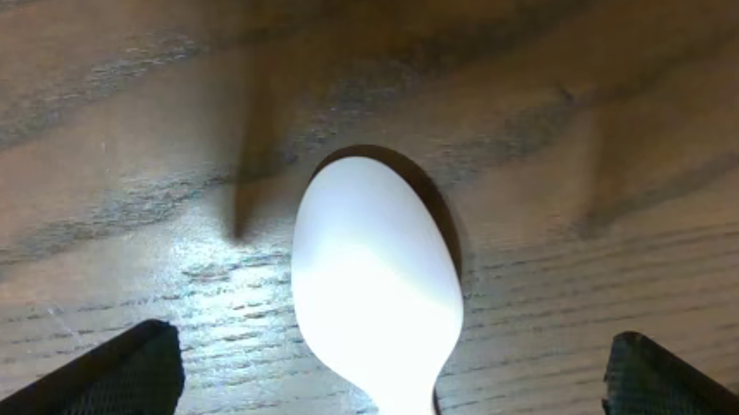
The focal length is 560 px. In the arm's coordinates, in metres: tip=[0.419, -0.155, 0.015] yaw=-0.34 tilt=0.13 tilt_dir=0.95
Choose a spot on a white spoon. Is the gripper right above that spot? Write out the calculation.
White spoon: pixel (372, 271)
Spot straight below the gripper: (385, 308)
Error right in the picture ~ -0.003 m
Error up in the picture ~ 0.008 m
Picture right, in the arm's axes = (cos(yaw), sin(yaw)) = (cos(-0.34), sin(-0.34)) = (0.943, -0.333)
Picture up, in the arm's axes = (-sin(yaw), cos(yaw)) = (0.333, 0.943)
Move = error right * picture right + error up * picture up = -0.003 * (0.943, -0.333) + 0.008 * (0.333, 0.943) = (0.000, 0.009) m
New position = tip + move = (0.419, -0.155) + (0.000, 0.009) = (0.419, -0.146) m
Length of the move = sqrt(0.000**2 + 0.009**2) = 0.009 m
Lined up (within 0.02 m)? 0.009 < 0.02, so yes
